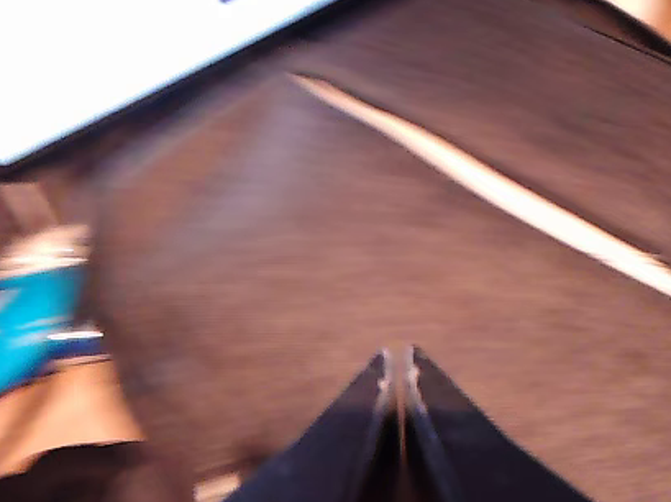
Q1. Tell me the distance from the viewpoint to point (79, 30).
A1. It's roughly 402 mm from the lens.

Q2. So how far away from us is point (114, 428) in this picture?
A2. Somewhere near 439 mm.

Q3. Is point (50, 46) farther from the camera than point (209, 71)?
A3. No.

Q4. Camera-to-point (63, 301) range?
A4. Somewhere near 479 mm.

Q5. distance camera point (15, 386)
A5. Estimated at 466 mm.

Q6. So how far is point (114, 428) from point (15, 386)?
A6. Roughly 74 mm in a straight line.

